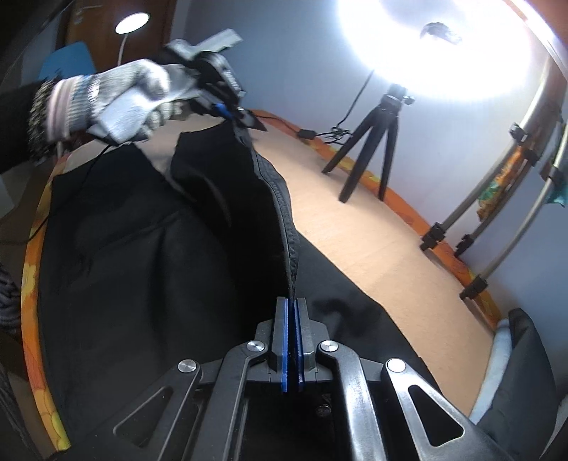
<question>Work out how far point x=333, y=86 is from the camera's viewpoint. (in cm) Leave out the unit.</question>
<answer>38.2</answer>
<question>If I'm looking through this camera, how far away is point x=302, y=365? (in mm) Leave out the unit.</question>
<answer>71</answer>
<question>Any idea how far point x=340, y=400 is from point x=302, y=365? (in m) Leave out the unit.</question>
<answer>0.022</answer>
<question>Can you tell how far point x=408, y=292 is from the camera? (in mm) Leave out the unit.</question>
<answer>242</answer>
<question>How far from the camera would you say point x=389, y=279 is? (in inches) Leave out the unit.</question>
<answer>9.8</answer>
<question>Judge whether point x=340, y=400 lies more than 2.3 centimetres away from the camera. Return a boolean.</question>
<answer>True</answer>
